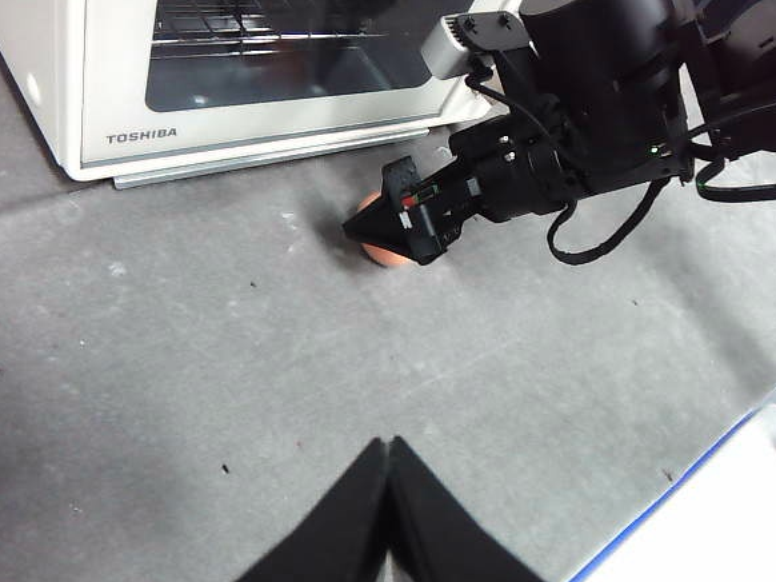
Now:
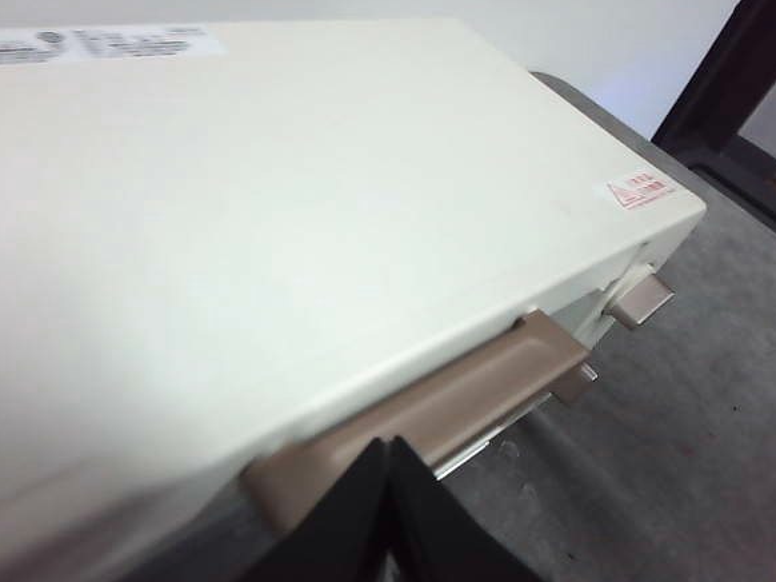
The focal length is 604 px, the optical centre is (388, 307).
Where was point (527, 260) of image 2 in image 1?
out of view
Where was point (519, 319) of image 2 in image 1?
out of view
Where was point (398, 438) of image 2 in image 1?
on the gripper
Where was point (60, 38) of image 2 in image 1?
out of view
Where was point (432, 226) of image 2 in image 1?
out of view
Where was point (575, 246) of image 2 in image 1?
out of view
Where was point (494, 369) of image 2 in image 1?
out of view
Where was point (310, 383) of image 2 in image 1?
out of view
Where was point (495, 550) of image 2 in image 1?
on the gripper
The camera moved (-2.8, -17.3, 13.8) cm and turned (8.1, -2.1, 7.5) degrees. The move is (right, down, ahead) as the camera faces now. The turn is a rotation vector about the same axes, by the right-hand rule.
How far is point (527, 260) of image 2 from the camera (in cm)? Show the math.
In image 1: out of view, so can't triangulate
Estimated depth: about 23.8 cm
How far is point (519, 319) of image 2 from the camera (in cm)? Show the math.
In image 1: out of view, so can't triangulate
Estimated depth: about 23.3 cm
